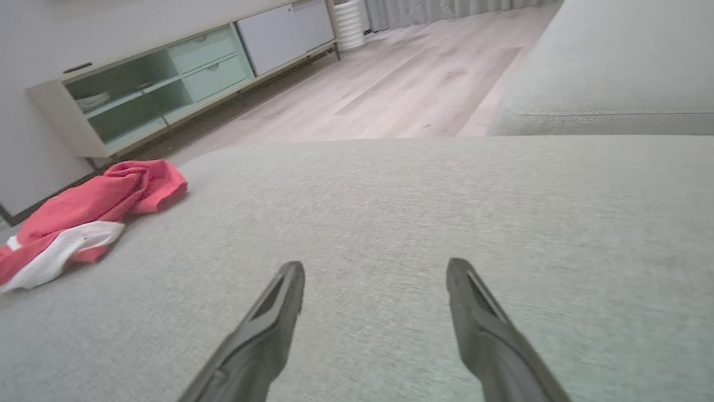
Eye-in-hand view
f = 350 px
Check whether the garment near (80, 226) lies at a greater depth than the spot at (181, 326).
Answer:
yes
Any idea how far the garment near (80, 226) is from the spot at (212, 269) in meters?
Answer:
approximately 0.167 m
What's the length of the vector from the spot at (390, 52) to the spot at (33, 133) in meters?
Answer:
approximately 2.194 m
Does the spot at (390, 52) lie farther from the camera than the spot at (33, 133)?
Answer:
yes
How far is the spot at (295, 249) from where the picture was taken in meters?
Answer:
approximately 0.252 m
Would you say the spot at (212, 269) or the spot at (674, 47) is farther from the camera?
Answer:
the spot at (674, 47)
